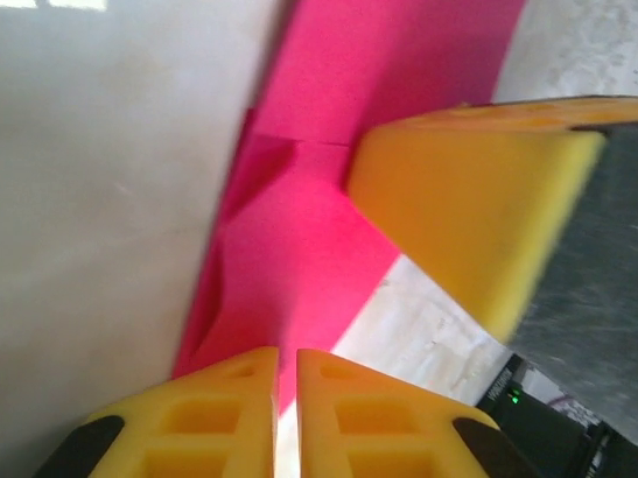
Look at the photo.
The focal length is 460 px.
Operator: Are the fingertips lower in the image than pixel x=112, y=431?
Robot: No.
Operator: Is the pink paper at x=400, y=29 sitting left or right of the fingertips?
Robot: It's right for the pink paper at x=400, y=29.
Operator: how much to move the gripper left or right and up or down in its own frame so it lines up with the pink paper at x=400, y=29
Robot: Shift 0.8 in right and 2.5 in up.
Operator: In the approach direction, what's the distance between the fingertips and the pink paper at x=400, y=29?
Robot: Something like 1.0 in.
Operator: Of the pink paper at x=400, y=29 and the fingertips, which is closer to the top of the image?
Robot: The pink paper at x=400, y=29 is closer to the top edge than the fingertips.
